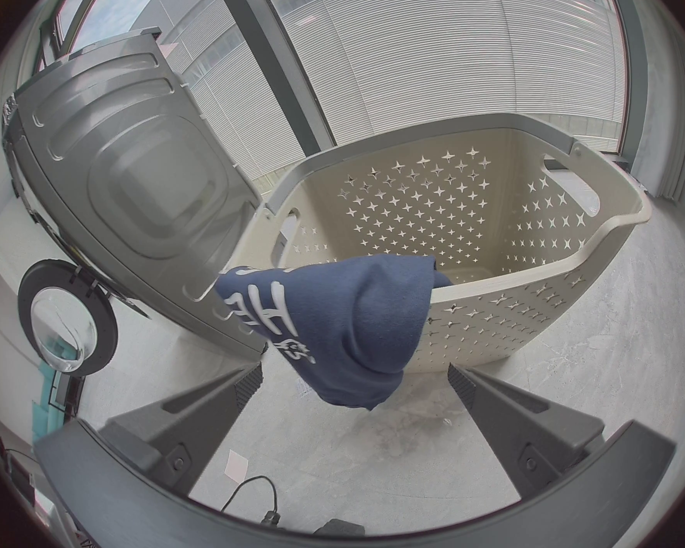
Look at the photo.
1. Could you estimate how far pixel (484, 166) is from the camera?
247 millimeters.
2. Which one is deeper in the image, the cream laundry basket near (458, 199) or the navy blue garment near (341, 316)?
The cream laundry basket.
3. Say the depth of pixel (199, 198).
363 millimeters.
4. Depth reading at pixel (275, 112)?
638 millimeters.
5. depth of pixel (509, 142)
198 millimeters.
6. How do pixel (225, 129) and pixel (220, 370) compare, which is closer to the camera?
Pixel (220, 370).
